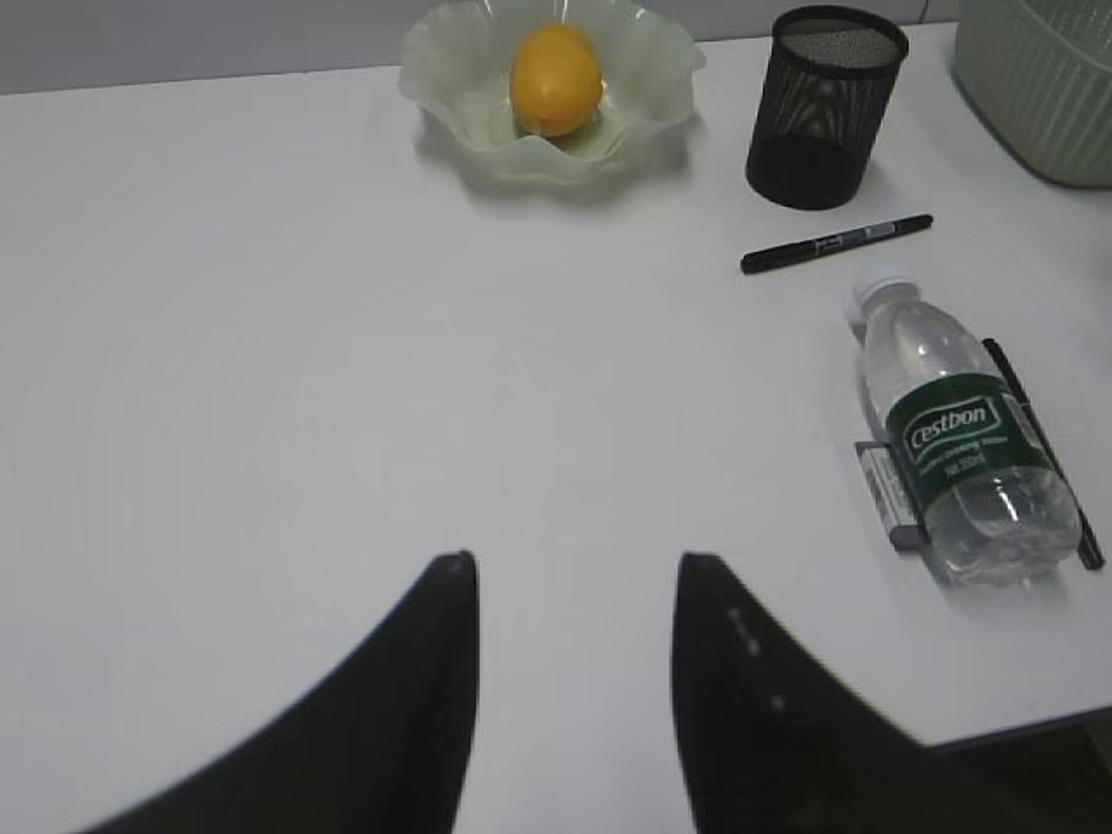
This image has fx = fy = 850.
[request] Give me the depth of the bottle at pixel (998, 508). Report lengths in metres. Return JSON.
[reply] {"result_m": 0.358}
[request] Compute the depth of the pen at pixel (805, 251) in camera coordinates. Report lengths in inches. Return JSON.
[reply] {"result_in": 20.8}
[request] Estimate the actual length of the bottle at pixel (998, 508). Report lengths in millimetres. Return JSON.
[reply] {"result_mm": 163}
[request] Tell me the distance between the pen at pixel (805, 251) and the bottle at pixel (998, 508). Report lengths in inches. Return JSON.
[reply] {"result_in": 8.6}
